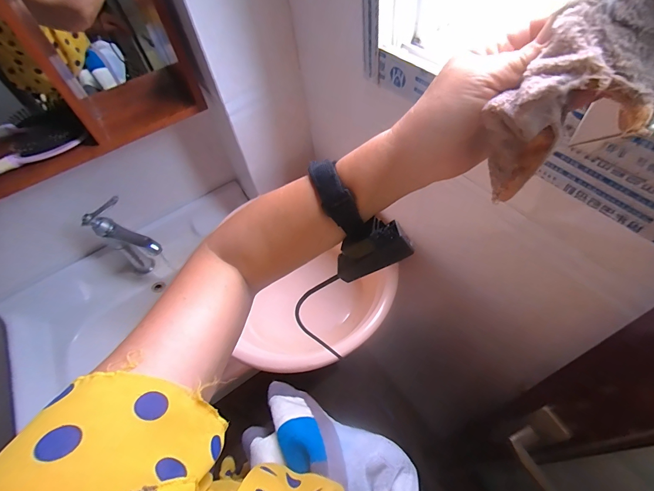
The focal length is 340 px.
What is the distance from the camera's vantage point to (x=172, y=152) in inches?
30.14

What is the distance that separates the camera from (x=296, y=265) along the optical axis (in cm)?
34.1

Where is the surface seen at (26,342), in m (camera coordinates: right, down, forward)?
(-0.737, 0.238, 0.833)

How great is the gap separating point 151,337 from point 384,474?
1.006ft

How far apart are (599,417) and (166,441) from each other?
1.271ft

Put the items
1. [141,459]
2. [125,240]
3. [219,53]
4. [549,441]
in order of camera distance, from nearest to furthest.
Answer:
[141,459]
[549,441]
[219,53]
[125,240]

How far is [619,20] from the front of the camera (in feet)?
0.65

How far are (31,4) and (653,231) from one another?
46.27 inches

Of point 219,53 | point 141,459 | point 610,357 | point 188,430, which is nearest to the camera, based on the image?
point 141,459

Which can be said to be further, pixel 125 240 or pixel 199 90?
pixel 125 240

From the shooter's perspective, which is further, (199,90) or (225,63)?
(199,90)

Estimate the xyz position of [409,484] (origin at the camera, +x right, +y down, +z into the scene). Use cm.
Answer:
(9.1, 26.4, 37.6)

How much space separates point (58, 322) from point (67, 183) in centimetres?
42.2

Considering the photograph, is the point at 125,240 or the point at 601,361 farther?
the point at 125,240

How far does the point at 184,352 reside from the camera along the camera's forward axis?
24.5 cm

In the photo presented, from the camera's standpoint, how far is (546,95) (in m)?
0.19

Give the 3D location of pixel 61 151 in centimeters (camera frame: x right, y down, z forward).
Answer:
(-46.5, -16.4, 59.6)

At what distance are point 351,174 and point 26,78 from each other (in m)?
1.37

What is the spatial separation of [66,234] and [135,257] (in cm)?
14.4

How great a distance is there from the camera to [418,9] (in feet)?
1.48

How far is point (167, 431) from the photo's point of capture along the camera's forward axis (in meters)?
0.21

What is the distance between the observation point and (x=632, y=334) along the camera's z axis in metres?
0.26

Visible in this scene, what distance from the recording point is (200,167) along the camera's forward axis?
85.8 centimetres
